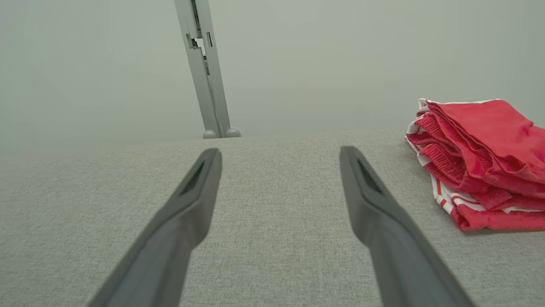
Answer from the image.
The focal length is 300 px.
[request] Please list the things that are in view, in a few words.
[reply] Gripper fingers, red folded fabric, grey metallic fixture, grey surface, pale wall.
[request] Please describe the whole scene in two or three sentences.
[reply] Two dark grey gripper fingers extend into view from the bottom edge, above a speckled grey surface. Folded red fabric with white trim rests on the right side, partly cut off by the edge of the image. Behind the surface is a plain pale backdrop, with a grey metallic upright fixture standing left of centre.
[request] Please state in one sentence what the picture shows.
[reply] The picture shows a robotic gripper's two fingers over a grey textured surface, with folded red fabric with white trim on the right and a grey metallic fixture at the back.
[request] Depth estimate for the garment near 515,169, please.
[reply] 0.242 m
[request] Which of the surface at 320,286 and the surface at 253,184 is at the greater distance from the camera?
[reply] the surface at 253,184
